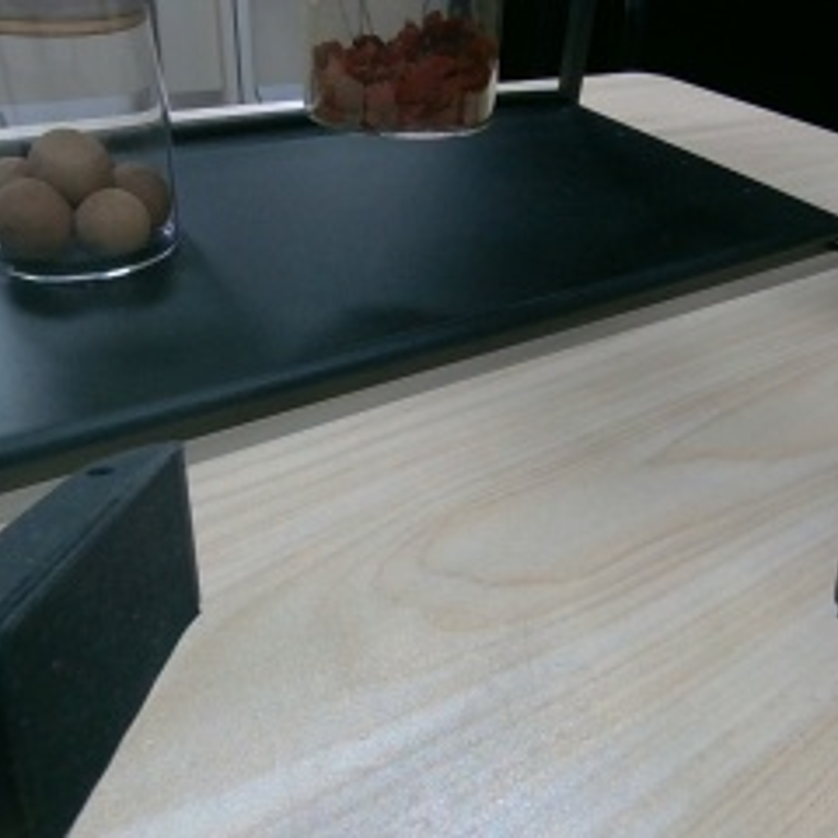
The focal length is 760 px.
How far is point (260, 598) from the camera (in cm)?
15.5
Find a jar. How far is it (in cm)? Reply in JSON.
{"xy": [40, 64], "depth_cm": 19.4}
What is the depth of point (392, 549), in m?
0.17
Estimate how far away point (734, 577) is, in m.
0.17
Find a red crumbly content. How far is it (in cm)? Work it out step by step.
Location: (403, 85)
Endpoints: (312, 71), (494, 71)
Size in the image = 494 - 312 = 182 px
True size ≈ 5.7 cm
Depth = focal length · true size / size in the image = 760 · 5.7 / 182 = 23.8 cm
